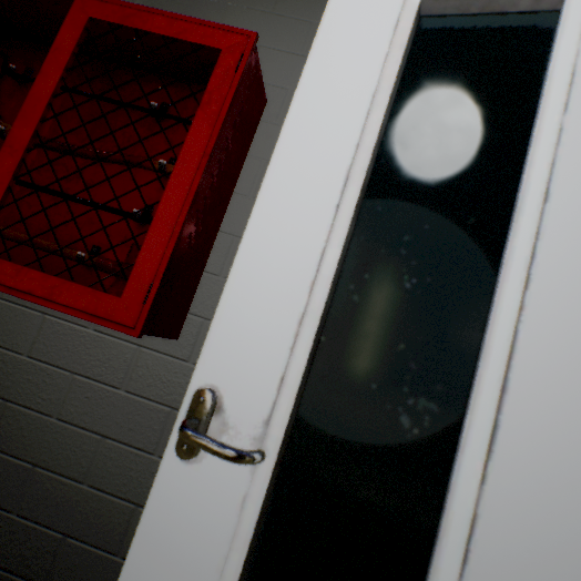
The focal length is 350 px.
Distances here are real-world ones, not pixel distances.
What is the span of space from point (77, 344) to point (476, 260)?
1.35 meters

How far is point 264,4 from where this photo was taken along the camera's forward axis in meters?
1.57

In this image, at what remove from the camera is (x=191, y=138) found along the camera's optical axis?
3.69 feet

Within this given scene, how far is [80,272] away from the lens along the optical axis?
138cm

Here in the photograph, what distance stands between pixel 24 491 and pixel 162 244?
3.32ft

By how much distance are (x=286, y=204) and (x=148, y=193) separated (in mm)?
938

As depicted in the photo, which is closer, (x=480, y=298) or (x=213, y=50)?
(x=480, y=298)

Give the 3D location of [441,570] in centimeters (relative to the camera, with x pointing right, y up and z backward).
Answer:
(20, -37, -45)

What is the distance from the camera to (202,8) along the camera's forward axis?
5.22 feet

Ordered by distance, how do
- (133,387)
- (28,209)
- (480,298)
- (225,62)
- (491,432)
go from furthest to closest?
(28,209)
(133,387)
(225,62)
(480,298)
(491,432)

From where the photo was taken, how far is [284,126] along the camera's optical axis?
75cm

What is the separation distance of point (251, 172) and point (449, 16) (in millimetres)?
849

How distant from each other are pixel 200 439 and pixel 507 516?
434mm

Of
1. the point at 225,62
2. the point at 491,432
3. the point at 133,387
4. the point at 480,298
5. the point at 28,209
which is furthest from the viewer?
the point at 28,209

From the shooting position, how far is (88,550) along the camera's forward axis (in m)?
1.19

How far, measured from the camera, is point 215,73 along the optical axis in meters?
1.16

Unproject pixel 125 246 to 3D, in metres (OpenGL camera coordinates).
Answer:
(-0.63, 0.17, -1.38)

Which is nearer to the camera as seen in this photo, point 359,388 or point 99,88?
point 359,388

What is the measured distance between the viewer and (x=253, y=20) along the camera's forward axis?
1561 mm

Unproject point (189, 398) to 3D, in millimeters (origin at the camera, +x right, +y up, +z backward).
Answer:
(-185, -199, -652)

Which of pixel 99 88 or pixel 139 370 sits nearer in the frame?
pixel 139 370

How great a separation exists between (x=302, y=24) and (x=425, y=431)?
169 centimetres

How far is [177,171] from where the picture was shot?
110cm
